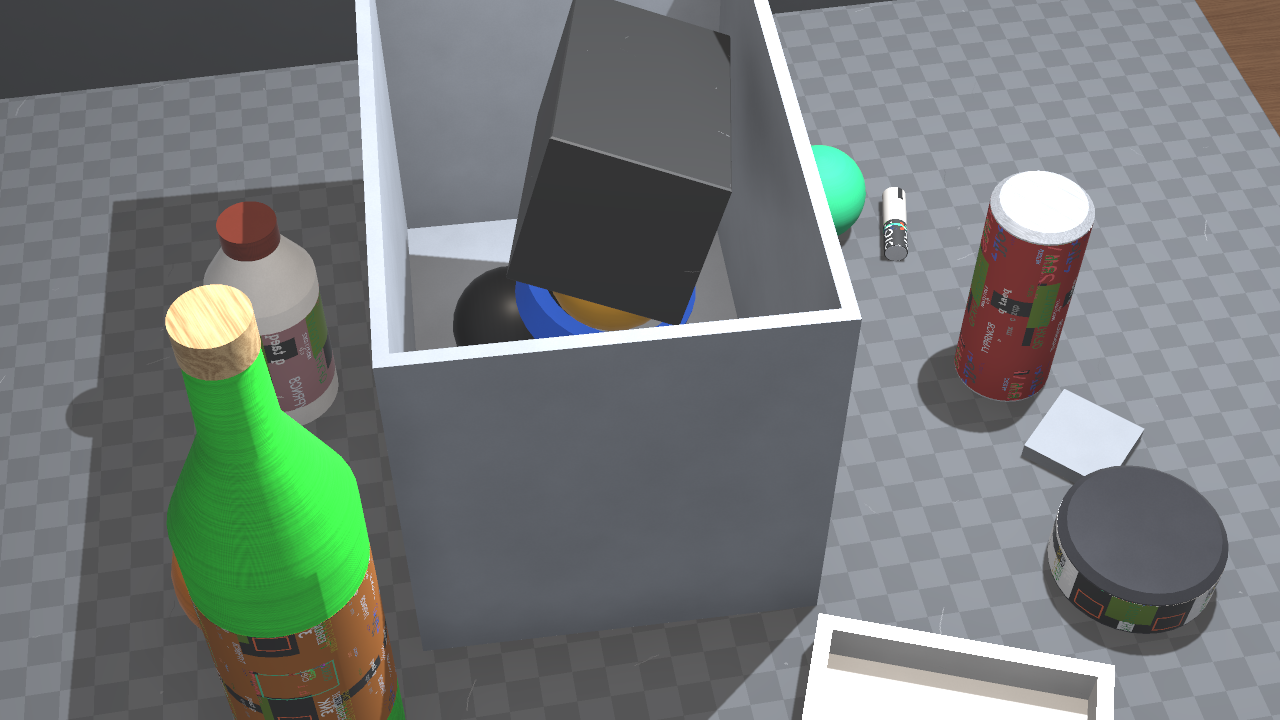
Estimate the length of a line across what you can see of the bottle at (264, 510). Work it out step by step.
Actual span ≈ 7.4 cm
Opposite edges: (168, 531), (358, 491)
Span in the image = √((358 - 168)² + (531 - 491)²) = 194 px
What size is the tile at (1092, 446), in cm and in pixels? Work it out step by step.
Actual span ≈ 4.9 cm
Opposite edges: (1042, 421), (1124, 463)
Span in the image = √((1124 - 1042)² + (463 - 421)²) = 92 px
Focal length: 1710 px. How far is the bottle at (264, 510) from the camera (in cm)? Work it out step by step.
Depth = focal length × actual span / span in the image = 1710 × 7.4 / 194 = 65.2 cm
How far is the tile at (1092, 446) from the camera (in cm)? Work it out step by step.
Depth = focal length × actual span / span in the image = 1710 × 4.9 / 92 = 91.1 cm
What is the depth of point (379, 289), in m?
0.710
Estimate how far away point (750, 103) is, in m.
0.874
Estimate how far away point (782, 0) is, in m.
1.313
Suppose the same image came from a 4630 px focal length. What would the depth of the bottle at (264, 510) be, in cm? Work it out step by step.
Depth = focal length × actual span / span in the image = 4630 × 7.4 / 194 = 176.6 cm
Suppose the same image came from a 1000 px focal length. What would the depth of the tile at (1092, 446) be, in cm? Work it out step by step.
Depth = focal length × actual span / span in the image = 1000 × 4.9 / 92 = 53.3 cm
